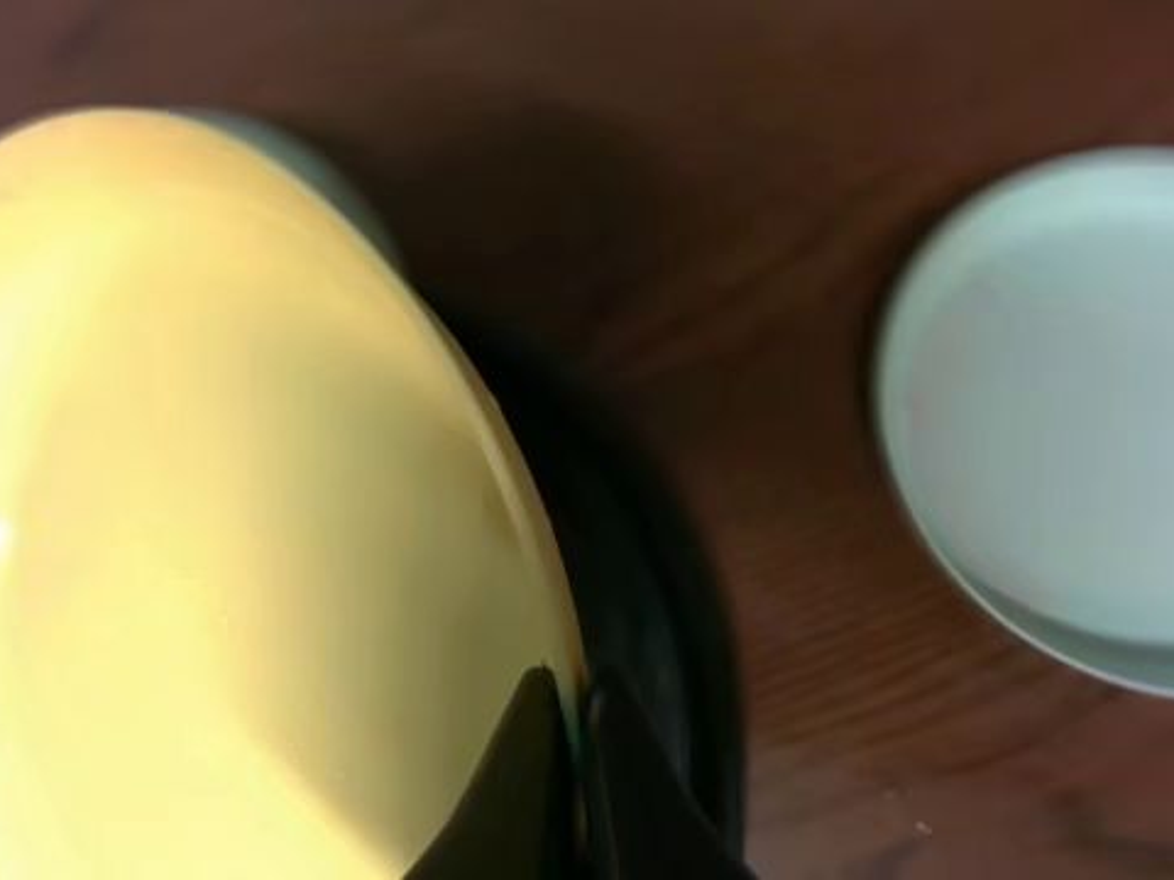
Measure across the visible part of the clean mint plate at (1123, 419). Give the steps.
Actual span ≈ 19.3 cm
Edges: (1106, 150), (1106, 680)
Span in pixels = 680 - 150 = 530 px
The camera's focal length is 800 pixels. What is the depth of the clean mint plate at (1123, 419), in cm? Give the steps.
Distance = focal length × actual span / span in pixels = 800 × 19.3 / 530 = 29.1 cm
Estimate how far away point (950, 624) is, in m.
0.272
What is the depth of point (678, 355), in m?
0.306
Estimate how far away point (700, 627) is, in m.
0.274
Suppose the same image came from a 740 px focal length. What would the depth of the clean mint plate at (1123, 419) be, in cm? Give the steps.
Distance = focal length × actual span / span in pixels = 740 × 19.3 / 530 = 26.9 cm
